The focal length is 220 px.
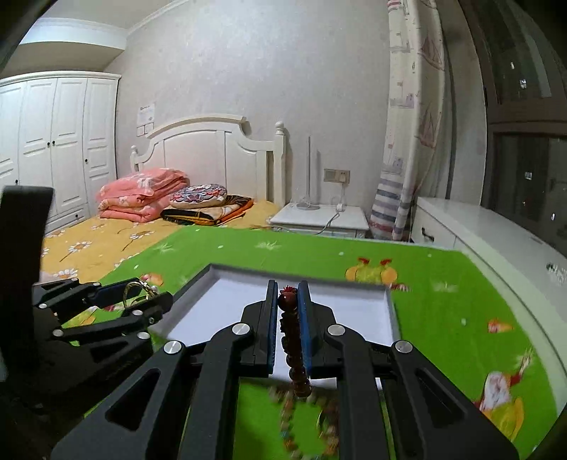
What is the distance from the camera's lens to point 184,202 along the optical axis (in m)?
1.153

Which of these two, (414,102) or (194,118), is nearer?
(414,102)

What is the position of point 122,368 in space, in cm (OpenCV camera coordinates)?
(-8.7, 7.2, 7.5)

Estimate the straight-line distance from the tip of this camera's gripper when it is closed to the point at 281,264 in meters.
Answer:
0.297

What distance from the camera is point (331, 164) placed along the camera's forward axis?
1.377 m

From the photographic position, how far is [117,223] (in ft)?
3.931

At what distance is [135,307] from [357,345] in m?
0.159

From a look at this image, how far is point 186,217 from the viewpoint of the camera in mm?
1146

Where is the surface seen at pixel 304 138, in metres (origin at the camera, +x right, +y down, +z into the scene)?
(0.129, -0.635, 1.353)

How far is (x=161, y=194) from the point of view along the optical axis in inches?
52.32

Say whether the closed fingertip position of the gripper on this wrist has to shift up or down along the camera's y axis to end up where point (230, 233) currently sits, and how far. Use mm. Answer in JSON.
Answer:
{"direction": "up", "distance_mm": 38}

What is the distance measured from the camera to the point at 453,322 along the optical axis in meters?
0.234

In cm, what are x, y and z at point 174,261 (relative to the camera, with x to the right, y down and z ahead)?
(-23.8, 5.9, 42.6)

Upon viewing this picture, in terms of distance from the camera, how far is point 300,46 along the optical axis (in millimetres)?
1106

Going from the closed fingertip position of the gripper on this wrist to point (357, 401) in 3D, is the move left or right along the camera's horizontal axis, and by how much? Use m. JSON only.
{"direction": "right", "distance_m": 0.017}

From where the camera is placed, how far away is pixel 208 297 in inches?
12.52

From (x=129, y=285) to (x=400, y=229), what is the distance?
1009mm

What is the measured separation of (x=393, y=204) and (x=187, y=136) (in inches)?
60.70

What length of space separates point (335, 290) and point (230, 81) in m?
1.658

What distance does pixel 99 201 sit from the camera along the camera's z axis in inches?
51.51

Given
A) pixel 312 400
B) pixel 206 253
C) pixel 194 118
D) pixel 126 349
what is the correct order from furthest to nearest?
pixel 194 118 > pixel 206 253 > pixel 312 400 > pixel 126 349

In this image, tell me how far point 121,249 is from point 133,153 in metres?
1.412

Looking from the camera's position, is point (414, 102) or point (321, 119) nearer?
point (414, 102)

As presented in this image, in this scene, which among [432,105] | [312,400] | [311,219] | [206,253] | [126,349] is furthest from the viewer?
[311,219]

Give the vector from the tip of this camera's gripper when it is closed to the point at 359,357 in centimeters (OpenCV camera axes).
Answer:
(2.3, 0.3, -7.1)

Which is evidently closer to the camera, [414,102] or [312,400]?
[312,400]
